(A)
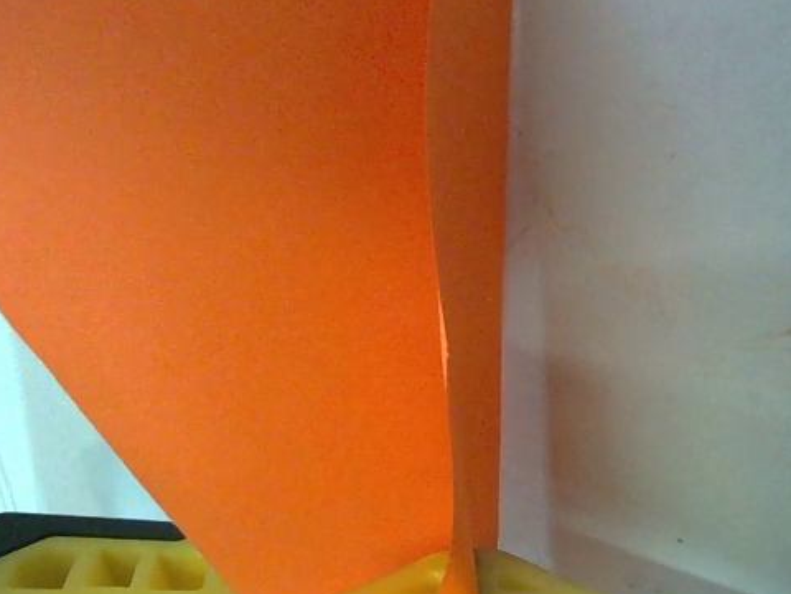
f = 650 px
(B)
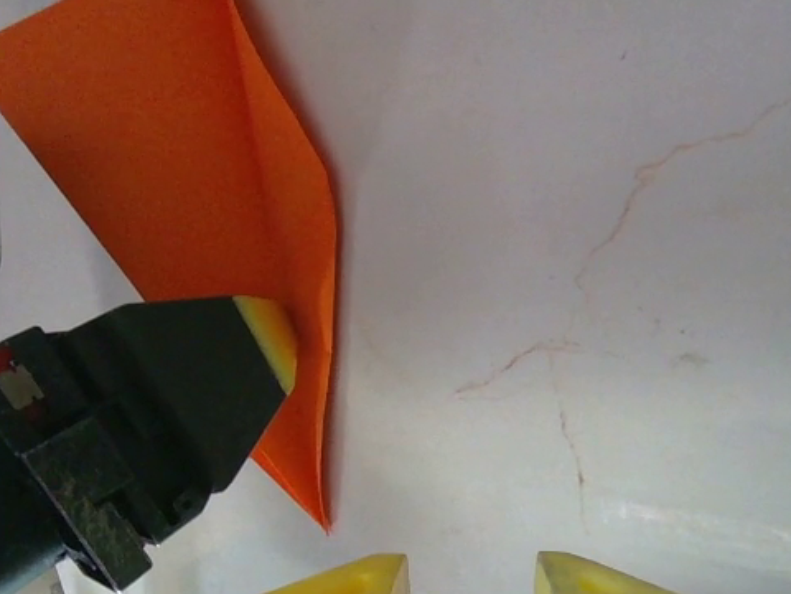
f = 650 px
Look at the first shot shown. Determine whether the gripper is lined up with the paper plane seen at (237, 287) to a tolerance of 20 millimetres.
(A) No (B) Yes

(A)

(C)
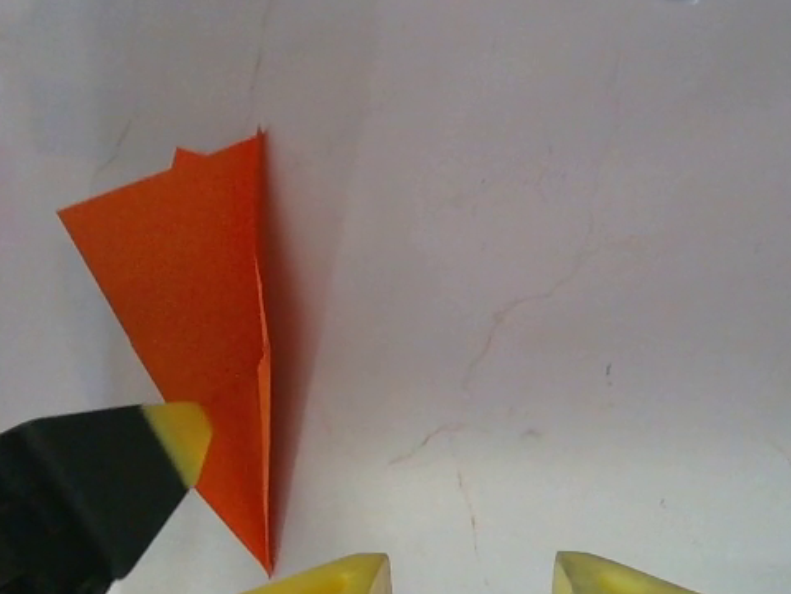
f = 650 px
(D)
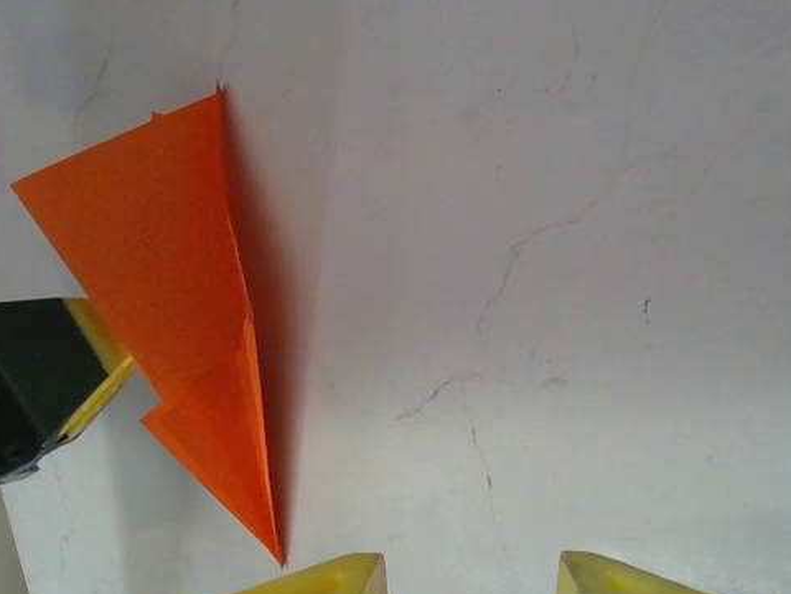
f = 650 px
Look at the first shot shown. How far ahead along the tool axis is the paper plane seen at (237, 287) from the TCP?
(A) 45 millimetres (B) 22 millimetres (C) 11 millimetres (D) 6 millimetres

(A)

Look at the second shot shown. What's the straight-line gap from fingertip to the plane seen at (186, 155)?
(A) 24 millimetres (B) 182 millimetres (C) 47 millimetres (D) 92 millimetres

(B)

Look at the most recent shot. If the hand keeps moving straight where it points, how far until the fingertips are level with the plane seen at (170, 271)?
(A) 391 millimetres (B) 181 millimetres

(B)

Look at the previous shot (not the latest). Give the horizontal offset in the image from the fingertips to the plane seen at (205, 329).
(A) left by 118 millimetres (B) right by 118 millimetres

(A)

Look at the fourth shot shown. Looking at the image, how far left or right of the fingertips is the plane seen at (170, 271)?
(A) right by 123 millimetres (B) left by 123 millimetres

(B)

